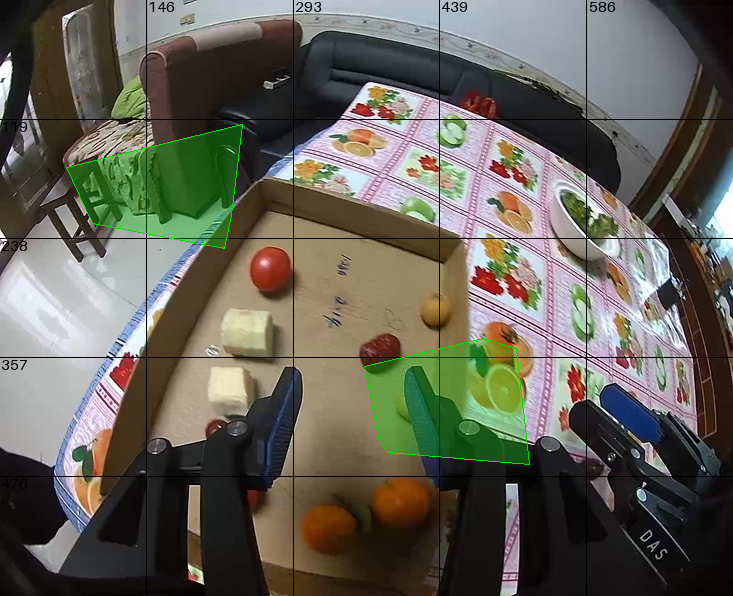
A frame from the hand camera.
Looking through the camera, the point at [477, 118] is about 39.9 cm away.
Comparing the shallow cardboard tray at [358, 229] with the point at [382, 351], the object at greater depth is the shallow cardboard tray at [358, 229].
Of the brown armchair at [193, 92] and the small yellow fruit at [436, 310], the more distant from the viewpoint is the brown armchair.
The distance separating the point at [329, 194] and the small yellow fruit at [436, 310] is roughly 14.0 cm.
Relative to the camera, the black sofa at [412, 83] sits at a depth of 105.3 cm.
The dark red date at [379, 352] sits 19.5 cm from the camera.
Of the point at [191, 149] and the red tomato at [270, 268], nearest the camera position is the red tomato at [270, 268].
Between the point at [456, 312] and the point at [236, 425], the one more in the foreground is the point at [236, 425].
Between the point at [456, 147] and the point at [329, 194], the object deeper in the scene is the point at [456, 147].
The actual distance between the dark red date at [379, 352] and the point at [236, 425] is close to 13.1 cm.
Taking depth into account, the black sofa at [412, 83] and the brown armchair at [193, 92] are 100.7 cm apart.
